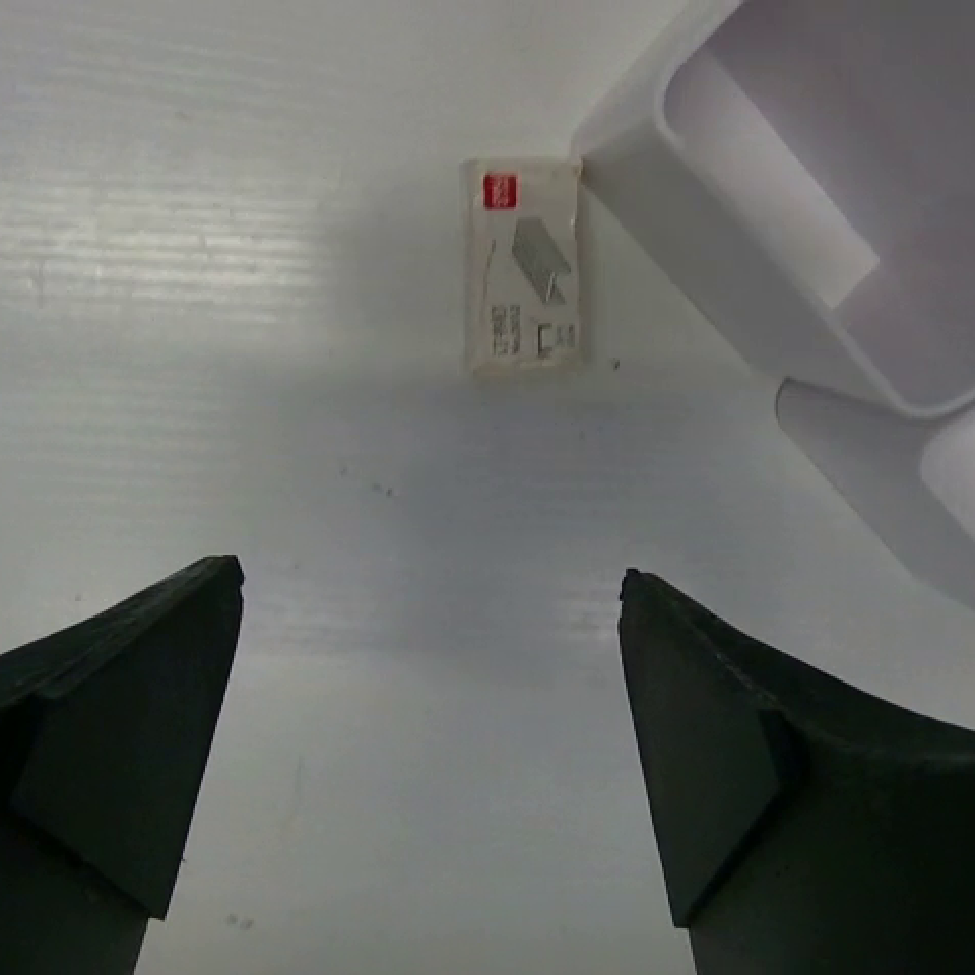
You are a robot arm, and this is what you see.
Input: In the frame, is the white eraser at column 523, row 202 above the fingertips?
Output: yes
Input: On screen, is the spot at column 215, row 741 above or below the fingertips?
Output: below
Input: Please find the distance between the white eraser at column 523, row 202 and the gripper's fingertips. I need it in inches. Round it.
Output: 4 inches
